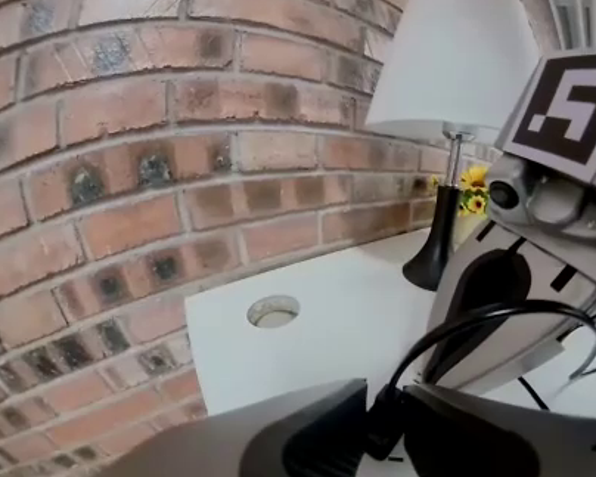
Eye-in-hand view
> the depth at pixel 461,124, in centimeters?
13.3 centimeters
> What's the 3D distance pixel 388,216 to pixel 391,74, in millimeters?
286 millimeters
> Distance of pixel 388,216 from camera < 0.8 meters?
yes
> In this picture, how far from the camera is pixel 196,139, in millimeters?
249 millimeters
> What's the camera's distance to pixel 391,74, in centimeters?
18.0 centimeters
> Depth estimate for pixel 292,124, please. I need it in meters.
0.290 meters
